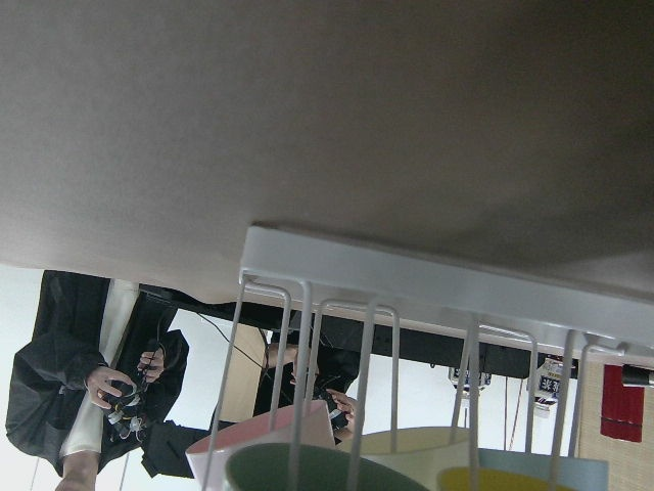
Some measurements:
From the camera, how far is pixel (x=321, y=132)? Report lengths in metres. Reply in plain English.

Somewhere near 0.076m.

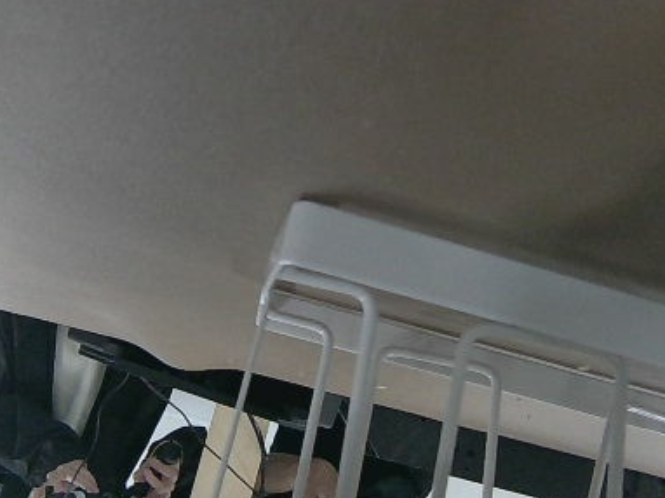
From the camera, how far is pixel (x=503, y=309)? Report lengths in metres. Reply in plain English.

Somewhere near 0.175m.

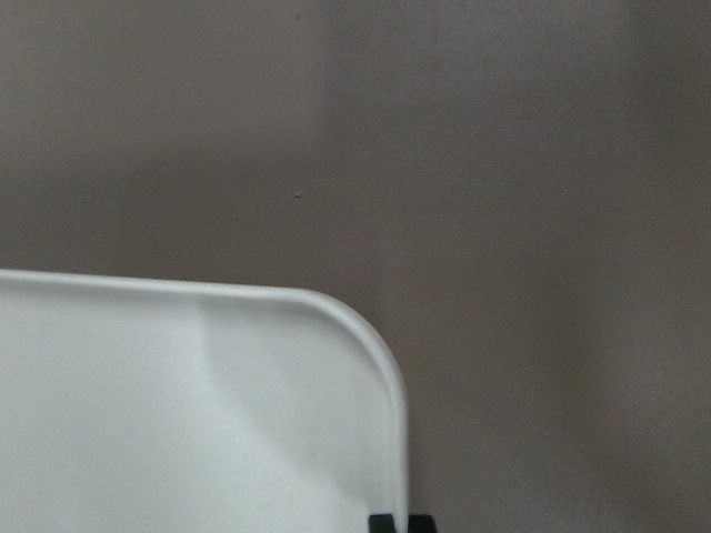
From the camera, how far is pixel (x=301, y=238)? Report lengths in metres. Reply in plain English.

Somewhere near 0.288m.

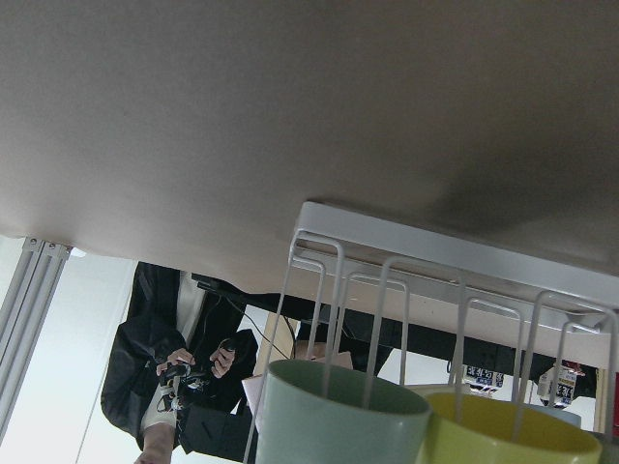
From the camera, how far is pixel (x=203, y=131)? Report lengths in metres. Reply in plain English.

Somewhere near 0.165m.

